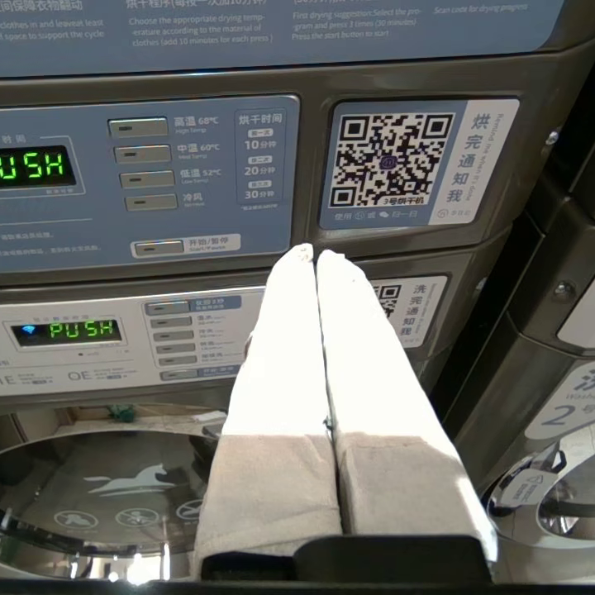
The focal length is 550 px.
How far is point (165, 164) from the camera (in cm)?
27.9
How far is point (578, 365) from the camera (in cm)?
49.2
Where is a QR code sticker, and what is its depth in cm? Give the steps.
Location: (391, 143)
Edges: (335, 160), (441, 160)
Span in pixels = 441 - 335 = 106 px
Actual span ≈ 6.2 cm
Depth = focal length × actual span / span in pixels = 550 × 6.2 / 106 = 32.2 cm
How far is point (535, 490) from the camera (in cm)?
69.8
